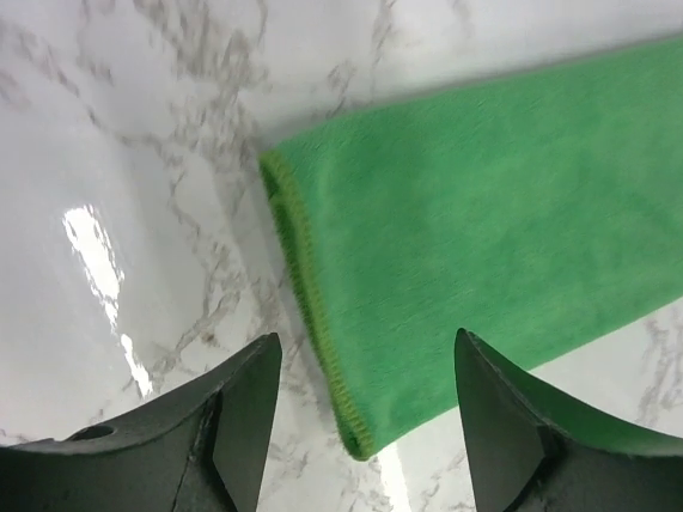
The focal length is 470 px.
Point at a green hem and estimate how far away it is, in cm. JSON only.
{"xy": [290, 218], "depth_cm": 18.0}
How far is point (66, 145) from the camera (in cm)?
16.2
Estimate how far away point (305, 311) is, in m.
0.20
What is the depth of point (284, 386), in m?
0.22
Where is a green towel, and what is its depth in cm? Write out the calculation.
Position in the image: (532, 209)
Edges: (498, 80), (573, 347)
Span in the image = sqrt((573 - 498)^2 + (347 - 80)^2) = 277 px
Physical span: about 14.4 cm
Distance = focal length * physical span / span in the image = 470 * 14.4 / 277 = 24.4 cm
